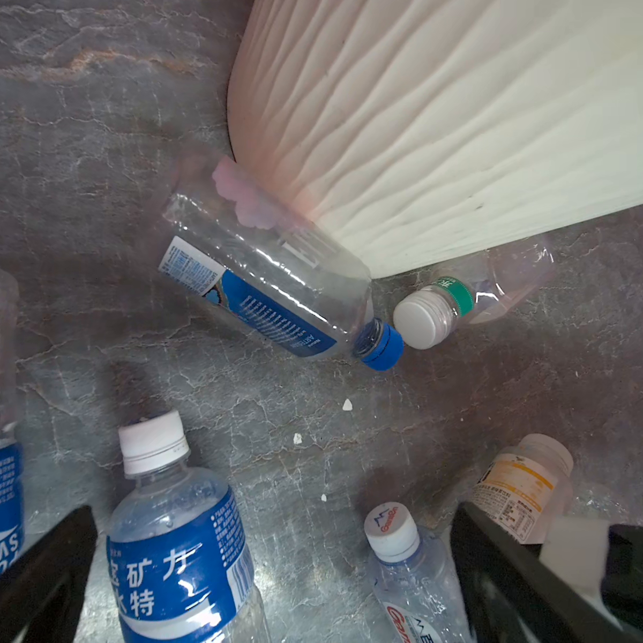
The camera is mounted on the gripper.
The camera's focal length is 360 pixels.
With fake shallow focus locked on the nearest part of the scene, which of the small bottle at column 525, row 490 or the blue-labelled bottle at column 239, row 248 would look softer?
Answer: The small bottle.
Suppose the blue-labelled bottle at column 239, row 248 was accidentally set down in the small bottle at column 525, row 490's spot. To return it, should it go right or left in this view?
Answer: Left.
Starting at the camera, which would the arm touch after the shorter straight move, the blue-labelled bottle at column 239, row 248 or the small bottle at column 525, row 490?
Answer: The blue-labelled bottle.
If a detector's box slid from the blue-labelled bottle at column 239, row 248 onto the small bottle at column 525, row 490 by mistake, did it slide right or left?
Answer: Right.
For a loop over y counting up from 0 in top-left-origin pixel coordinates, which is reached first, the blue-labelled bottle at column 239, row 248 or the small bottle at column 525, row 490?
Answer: The blue-labelled bottle.
